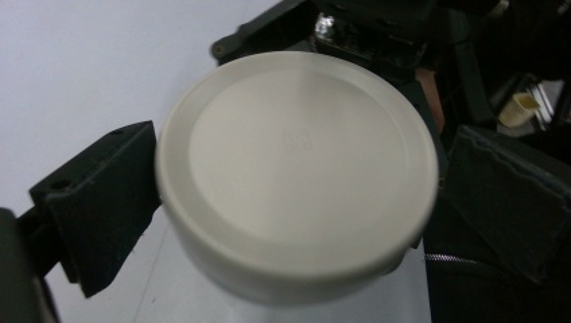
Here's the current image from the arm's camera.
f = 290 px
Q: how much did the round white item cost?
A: I can't tell its price from a photo.
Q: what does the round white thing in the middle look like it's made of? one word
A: Plastic
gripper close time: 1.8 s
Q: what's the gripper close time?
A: The gripper close time is 1.8 s.
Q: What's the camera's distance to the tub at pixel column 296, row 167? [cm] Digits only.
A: 7.6
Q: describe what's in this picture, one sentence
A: A round off-white container or lid sits between two dark gripper fingers, with a pale surface on the left and dark, cluttered equipment on the right.
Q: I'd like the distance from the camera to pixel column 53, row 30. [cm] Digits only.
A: 34.2
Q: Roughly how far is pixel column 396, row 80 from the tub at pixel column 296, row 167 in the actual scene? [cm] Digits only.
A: 8.4
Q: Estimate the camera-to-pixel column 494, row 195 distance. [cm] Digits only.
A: 7.2
